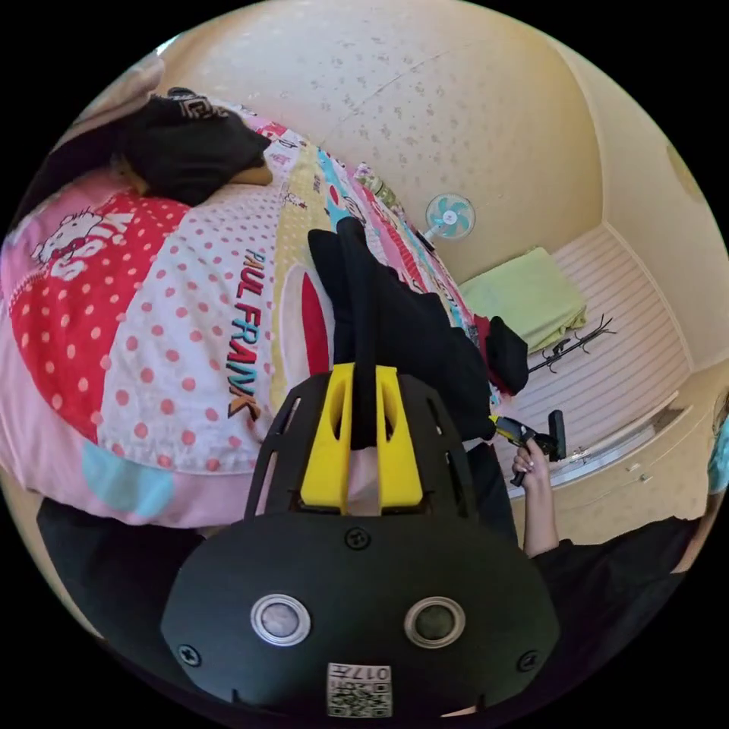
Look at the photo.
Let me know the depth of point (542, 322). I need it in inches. I'd estimate 69.3 inches.
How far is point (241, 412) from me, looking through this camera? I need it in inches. Around 4.9 inches.
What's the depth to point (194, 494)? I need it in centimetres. Roughly 9.8 centimetres.
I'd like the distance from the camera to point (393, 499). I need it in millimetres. Close to 61 millimetres.
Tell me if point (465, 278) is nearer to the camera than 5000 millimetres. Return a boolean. True
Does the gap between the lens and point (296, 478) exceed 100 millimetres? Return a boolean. False
